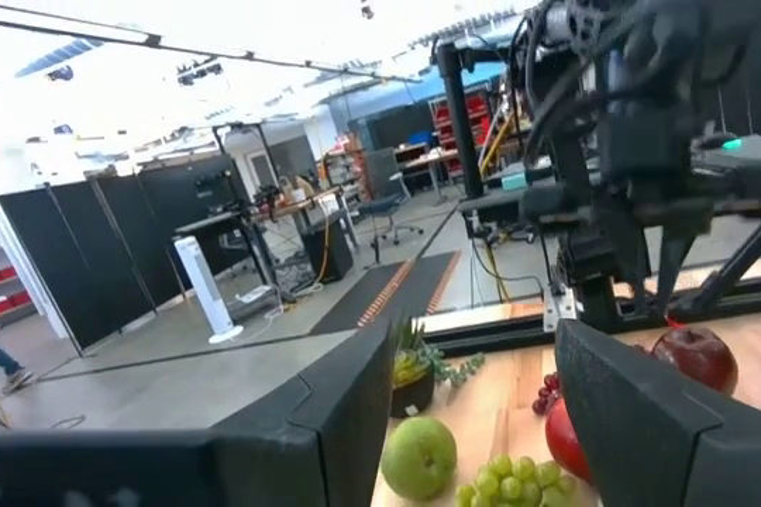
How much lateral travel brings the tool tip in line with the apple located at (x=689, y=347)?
About 24 centimetres to the right.

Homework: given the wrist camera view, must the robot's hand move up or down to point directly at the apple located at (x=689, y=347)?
Down from the camera's view.

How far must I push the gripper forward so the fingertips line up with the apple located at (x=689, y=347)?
Close to 30 centimetres.

